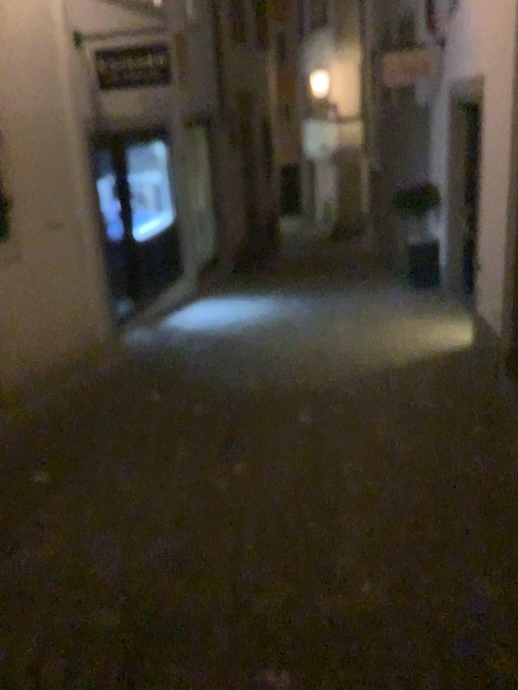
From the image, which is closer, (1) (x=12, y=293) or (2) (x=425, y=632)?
(2) (x=425, y=632)

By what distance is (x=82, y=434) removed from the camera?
14.4ft

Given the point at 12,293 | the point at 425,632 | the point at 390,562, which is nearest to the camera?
the point at 425,632

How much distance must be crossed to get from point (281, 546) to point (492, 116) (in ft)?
10.3

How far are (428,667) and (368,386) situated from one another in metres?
2.79

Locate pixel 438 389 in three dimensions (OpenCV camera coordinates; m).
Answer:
(1.20, 0.29, 4.73)

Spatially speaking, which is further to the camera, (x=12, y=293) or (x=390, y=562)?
(x=12, y=293)

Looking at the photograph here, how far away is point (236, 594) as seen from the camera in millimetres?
2724

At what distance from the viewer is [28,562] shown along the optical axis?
3.00 meters

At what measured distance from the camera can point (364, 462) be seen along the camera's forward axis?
395 cm

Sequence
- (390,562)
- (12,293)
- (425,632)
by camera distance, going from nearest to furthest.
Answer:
1. (425,632)
2. (390,562)
3. (12,293)

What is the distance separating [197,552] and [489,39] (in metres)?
3.62

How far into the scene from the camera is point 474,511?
3274 millimetres

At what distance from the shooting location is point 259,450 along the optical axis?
4.17 m

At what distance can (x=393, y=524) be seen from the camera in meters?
3.22

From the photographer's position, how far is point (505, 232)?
4.67 metres

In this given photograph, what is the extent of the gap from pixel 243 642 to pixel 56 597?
0.81m

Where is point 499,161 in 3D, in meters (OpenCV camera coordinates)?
(1.56, -1.19, 4.61)

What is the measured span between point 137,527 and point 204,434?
114 cm

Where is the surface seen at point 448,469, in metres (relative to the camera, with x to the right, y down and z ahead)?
(1.01, 0.67, 3.79)

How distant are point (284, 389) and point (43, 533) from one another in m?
2.17

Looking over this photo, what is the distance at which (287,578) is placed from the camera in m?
2.83
